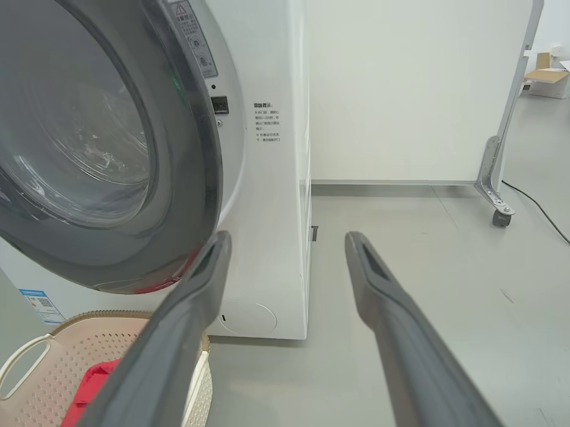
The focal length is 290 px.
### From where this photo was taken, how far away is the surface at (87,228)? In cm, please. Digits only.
40.9

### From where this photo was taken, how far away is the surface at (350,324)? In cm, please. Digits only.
60.8

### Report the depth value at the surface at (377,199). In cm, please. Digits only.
104.5

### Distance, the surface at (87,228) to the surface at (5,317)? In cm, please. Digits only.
51.6

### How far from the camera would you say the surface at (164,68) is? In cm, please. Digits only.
22.9

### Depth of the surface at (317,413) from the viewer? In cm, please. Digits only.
46.4

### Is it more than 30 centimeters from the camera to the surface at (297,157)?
yep

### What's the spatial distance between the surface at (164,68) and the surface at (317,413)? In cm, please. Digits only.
51.9

